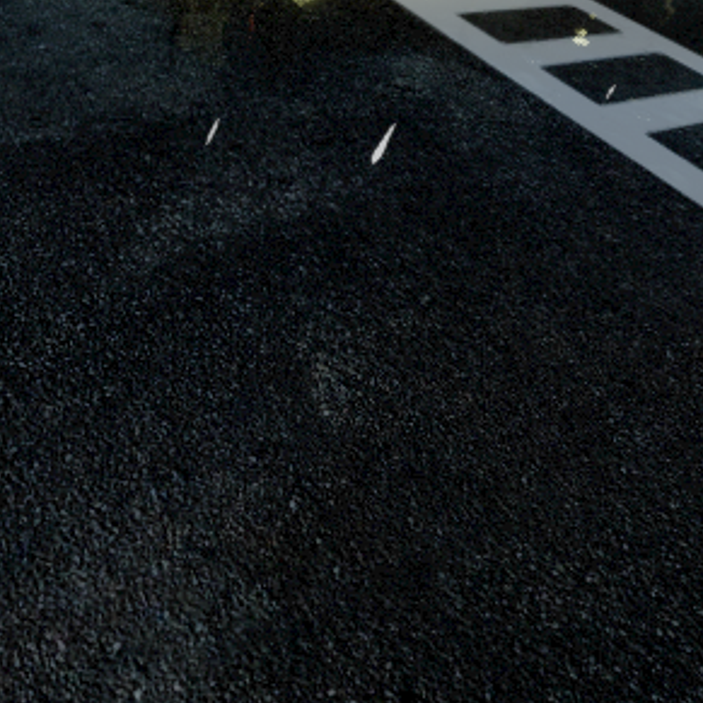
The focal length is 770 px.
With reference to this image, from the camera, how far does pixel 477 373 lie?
4.45 metres

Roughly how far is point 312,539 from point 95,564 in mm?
923

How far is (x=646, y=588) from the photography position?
12.1ft

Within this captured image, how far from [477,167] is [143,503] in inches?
155

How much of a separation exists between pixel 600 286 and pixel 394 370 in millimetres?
1773

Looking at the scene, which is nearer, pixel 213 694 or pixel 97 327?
pixel 213 694

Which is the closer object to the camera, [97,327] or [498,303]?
[97,327]

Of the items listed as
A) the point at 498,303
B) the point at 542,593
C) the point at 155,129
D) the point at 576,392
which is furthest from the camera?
the point at 155,129

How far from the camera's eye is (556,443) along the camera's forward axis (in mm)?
4200

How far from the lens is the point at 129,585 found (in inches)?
124

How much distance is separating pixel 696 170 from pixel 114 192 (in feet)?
16.0

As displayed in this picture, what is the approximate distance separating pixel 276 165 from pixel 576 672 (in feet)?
12.3

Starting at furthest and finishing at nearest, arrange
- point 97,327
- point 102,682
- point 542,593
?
point 97,327
point 542,593
point 102,682

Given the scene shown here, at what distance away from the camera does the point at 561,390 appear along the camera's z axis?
449 cm

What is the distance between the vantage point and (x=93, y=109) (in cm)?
567

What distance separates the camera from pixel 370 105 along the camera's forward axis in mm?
6577

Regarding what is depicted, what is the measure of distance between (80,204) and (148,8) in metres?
3.49

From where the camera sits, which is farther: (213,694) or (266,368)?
(266,368)

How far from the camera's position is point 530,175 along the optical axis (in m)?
6.19

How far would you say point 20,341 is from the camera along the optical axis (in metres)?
3.91

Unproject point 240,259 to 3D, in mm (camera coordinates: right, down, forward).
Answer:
(-705, -588, 4740)

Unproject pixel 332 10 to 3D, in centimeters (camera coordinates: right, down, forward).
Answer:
(-22, -372, 803)

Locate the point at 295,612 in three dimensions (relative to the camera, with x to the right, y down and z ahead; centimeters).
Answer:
(-24, 102, 325)
